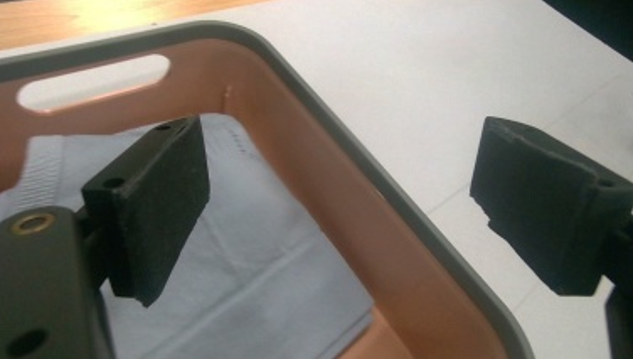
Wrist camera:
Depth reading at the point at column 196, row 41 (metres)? 0.235
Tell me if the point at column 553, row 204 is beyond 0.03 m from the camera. yes
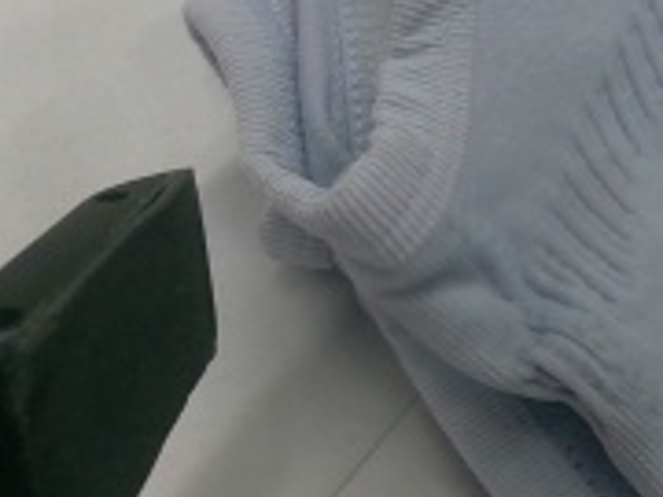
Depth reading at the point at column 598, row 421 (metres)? 0.109
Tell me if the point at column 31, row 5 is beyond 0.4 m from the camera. no
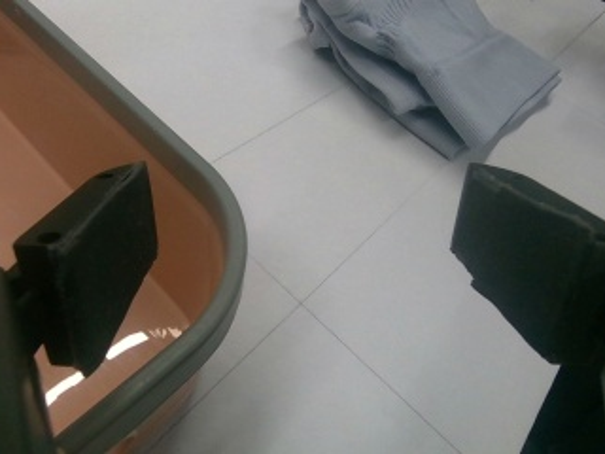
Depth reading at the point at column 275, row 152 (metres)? 0.245
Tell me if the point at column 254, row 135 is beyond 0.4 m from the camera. no
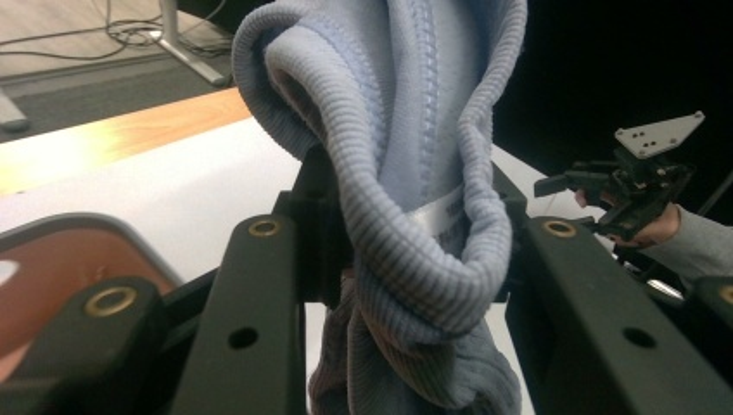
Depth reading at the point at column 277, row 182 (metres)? 0.441
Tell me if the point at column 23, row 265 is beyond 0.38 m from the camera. no
